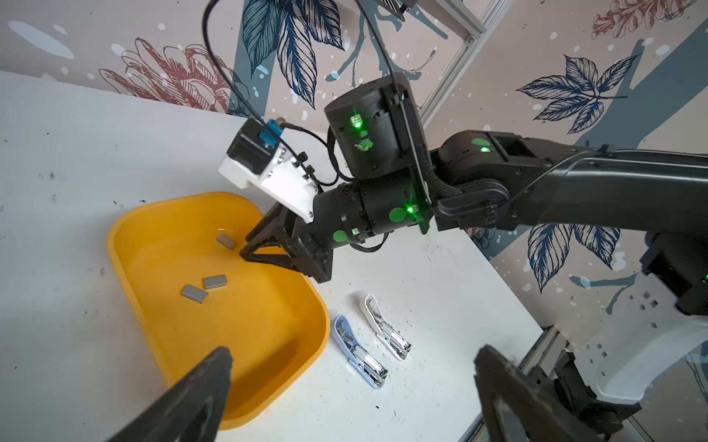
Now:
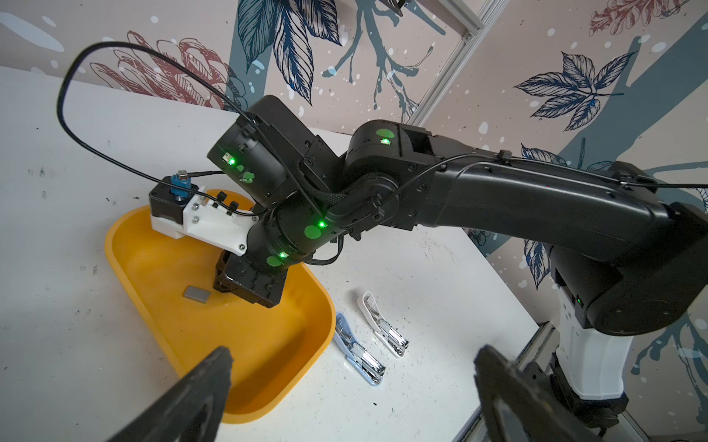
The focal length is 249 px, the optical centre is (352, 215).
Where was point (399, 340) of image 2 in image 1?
[402, 343]
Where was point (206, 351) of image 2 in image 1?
[205, 351]
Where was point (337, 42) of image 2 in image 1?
[341, 47]
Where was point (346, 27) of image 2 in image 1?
[349, 32]
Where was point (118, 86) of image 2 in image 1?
[126, 91]
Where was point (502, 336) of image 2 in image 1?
[509, 342]
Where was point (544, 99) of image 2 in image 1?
[547, 102]
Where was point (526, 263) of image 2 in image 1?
[530, 266]
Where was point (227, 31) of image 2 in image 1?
[232, 37]
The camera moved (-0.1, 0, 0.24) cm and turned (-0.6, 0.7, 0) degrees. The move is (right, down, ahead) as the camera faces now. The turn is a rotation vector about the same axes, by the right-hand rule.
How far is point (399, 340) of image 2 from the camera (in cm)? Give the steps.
Match in image 1: (402, 343)
Lens distortion: small, but non-square pixels can throw off triangulation
Estimated depth ≈ 40.2 cm
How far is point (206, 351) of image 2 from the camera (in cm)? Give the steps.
Match in image 1: (205, 351)
Lens distortion: small, but non-square pixels can throw off triangulation
Estimated depth ≈ 27.8 cm
